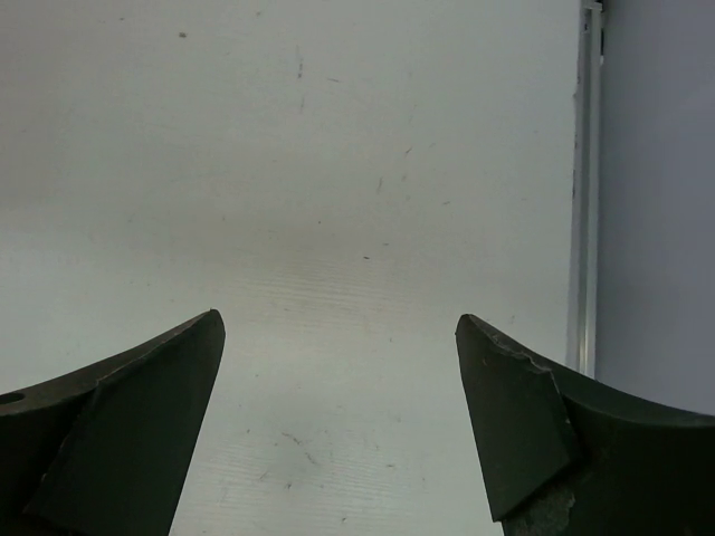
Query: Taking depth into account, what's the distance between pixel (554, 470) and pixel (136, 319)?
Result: about 13.7 inches
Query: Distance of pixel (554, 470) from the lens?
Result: about 3.1 inches
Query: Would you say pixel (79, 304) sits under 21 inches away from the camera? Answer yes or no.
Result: yes
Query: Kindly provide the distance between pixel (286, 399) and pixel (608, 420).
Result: about 12.5 inches
